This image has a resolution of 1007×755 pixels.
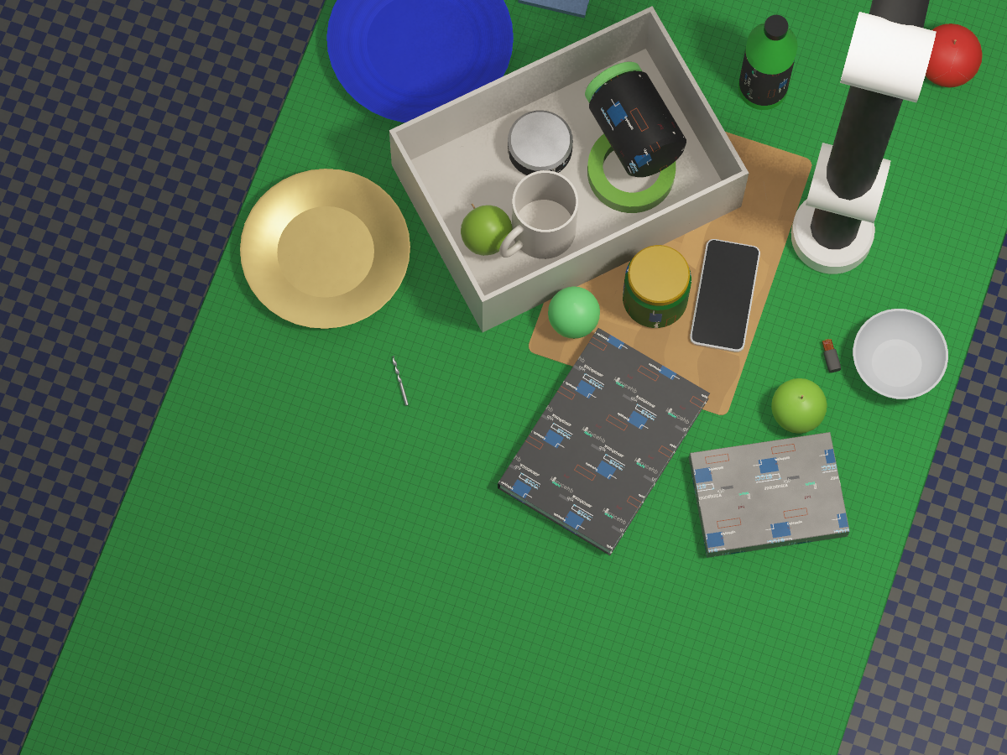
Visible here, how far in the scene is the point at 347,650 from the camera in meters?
3.843

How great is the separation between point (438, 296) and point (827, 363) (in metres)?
0.508

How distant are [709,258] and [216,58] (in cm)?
129.6

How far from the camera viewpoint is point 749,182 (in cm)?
403.6

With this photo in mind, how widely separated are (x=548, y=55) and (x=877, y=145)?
1.759 feet

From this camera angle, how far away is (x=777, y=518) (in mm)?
3871

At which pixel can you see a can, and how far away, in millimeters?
[540, 143], 4010 millimeters

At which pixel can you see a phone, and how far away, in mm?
[725,295], 3980 mm

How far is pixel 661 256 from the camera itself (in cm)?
390.1

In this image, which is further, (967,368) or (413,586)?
(967,368)

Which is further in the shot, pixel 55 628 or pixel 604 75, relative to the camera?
pixel 55 628

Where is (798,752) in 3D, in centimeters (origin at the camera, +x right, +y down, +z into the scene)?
(36.4, 46.3, 380.8)

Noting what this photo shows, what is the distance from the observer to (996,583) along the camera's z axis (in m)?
4.742

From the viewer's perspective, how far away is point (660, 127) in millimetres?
3934

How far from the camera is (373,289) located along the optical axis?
13.047ft

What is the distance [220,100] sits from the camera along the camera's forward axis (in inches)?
195.97

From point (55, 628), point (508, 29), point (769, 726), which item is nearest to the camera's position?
point (769, 726)

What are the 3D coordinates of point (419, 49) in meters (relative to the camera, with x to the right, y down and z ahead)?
(-0.112, -0.436, 4.087)

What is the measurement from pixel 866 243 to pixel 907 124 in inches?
7.67
